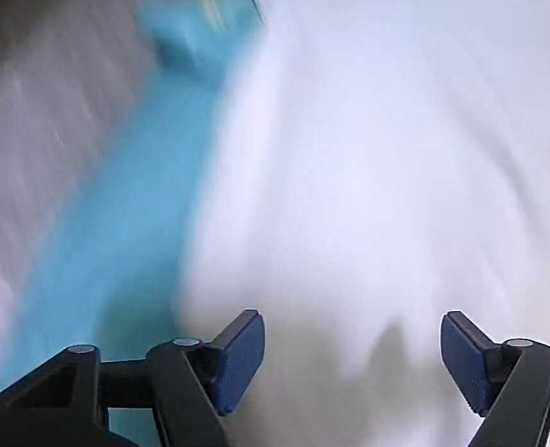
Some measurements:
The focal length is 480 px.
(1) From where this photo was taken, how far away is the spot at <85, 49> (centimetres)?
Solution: Approximately 67.3 cm.
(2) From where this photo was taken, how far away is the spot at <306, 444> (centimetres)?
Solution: Approximately 20.6 cm.
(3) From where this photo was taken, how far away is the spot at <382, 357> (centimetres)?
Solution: Approximately 22.1 cm.
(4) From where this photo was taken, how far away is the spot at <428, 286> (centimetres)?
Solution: Approximately 23.2 cm.
